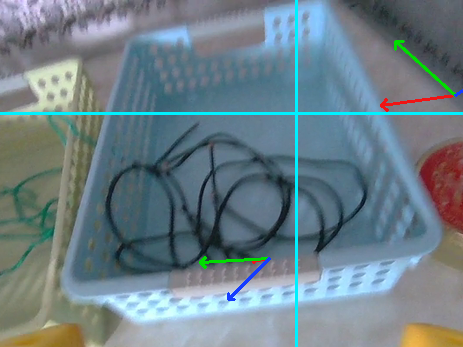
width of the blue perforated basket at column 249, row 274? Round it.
21 cm
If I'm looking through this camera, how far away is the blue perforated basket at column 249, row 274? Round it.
17 cm
